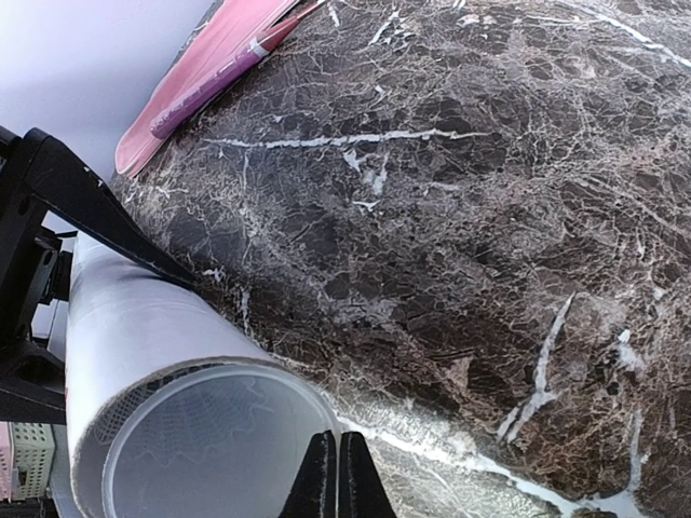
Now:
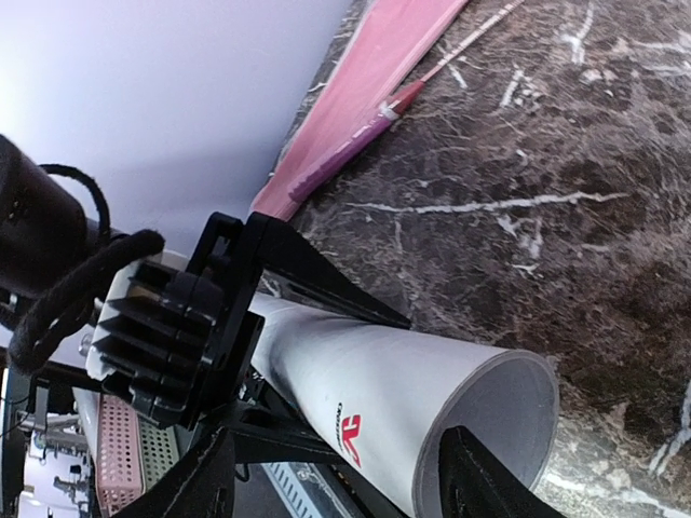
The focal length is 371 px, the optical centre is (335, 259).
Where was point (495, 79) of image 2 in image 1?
[369, 19]
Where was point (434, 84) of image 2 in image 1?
[309, 23]
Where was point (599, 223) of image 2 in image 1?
[451, 162]
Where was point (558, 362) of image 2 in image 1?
[394, 307]
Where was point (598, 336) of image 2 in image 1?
[440, 281]
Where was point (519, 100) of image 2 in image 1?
[388, 39]
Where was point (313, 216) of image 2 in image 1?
[173, 153]
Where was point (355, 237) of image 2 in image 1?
[206, 174]
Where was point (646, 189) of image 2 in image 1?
[509, 130]
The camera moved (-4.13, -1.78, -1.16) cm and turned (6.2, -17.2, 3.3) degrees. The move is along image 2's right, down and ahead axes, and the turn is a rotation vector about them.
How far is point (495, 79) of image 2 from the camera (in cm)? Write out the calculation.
In image 1: (369, 19)
Lens distortion: too large to triangulate
Depth ≈ 27.3 cm
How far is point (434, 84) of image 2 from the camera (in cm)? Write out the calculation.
In image 1: (309, 23)
Lens distortion: too large to triangulate
Depth ≈ 33.6 cm
